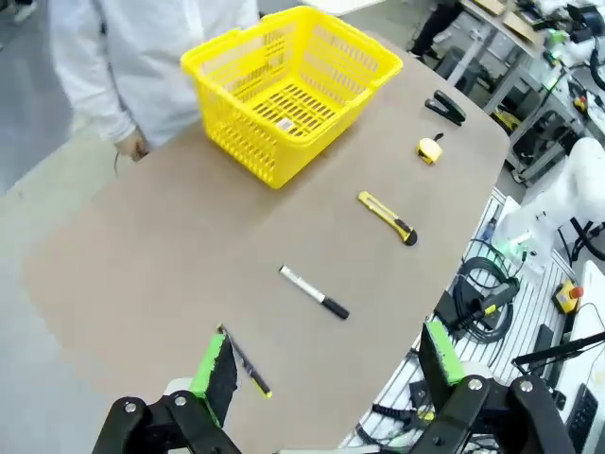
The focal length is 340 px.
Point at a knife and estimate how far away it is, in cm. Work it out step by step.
Position in the image: (387, 216)
Edges: (361, 192), (415, 242)
Size in pixels = sqrt((415 - 361)^2 + (242 - 192)^2) = 74 px
True size ≈ 14.5 cm
Depth = focal length * true size / size in pixels = 340 * 14.5 / 74 = 66.6 cm
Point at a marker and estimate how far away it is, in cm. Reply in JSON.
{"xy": [314, 292], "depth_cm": 55.7}
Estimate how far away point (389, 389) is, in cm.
65.6
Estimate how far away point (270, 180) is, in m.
0.595
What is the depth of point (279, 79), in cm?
72.8
